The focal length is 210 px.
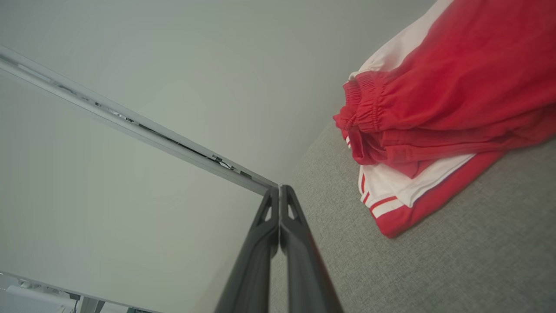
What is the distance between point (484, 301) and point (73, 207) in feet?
3.417

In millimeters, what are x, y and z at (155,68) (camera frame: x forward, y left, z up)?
(564, 327, 284)

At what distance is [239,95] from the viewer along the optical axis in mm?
613

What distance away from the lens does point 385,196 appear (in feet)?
0.616

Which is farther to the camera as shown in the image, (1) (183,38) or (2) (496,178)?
(1) (183,38)

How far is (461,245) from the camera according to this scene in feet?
0.443

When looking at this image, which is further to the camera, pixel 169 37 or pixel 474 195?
pixel 169 37

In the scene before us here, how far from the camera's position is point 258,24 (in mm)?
530

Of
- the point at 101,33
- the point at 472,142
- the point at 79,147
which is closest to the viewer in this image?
the point at 472,142

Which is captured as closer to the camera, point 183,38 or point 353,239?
point 353,239

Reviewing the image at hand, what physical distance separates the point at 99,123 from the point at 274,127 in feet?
1.691

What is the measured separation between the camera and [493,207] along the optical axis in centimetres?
13.0

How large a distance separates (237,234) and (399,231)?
757 mm

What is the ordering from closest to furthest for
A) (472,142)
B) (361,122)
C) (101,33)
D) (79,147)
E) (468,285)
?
(468,285)
(472,142)
(361,122)
(101,33)
(79,147)

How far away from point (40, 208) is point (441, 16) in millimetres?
1159

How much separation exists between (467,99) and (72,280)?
53.89 inches

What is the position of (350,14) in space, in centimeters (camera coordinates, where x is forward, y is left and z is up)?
(53.0, -18.4, 40.4)

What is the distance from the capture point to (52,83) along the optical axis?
0.540 m

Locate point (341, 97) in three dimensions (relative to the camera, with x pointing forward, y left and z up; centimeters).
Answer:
(62.8, -18.6, 22.7)

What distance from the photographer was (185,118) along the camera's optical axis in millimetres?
636

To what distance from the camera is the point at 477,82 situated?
14.6 centimetres

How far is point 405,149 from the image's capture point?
178 millimetres

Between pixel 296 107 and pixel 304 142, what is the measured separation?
0.384 ft
